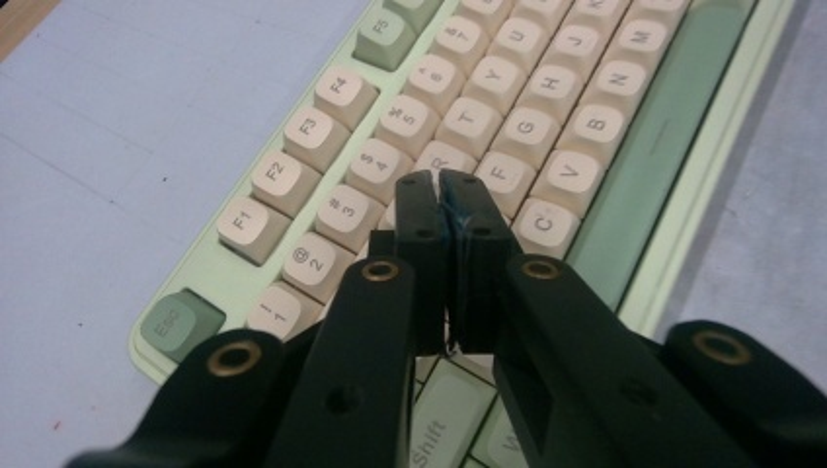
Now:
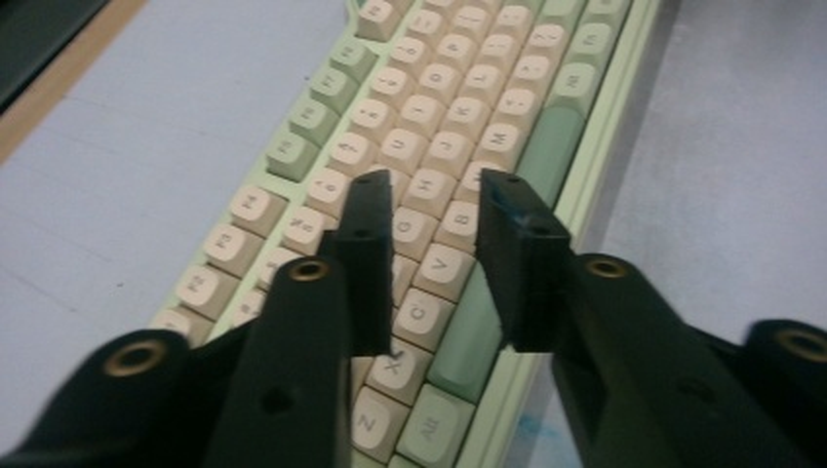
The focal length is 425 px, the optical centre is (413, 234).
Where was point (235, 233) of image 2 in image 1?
[320, 118]
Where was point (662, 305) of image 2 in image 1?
on the gripper
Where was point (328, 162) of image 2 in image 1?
[430, 50]
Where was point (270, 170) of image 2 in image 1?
[356, 56]
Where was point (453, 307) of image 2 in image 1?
[580, 222]
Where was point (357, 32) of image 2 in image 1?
out of view
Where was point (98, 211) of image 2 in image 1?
[138, 99]
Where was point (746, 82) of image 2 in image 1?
out of view
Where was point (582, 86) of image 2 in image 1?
out of view
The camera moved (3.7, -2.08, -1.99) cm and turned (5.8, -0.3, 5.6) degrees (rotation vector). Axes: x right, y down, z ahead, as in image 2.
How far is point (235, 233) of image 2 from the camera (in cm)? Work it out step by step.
Match in image 1: (320, 118)
Lens distortion: small
With the camera's turn undone = (320, 118) rotated by (-5.8, 0.3, -5.6) degrees = (316, 172)
Shift in x = 316 - 235 = 81 px
Pixels from centre = 316 - 413 = -97 px
Depth = (focal length · move right - pixels from centre · move ahead) / shift = (425 · 3.7 - (-97) · (-1.99)) / 81 = (1572.5 - 193.03) / 81 = 1379.47 / 81 = 17.0 cm
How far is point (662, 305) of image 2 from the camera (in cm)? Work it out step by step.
Match in image 1: it moves with the camera, so can't triangulate
Depth ≈ 6.8 cm
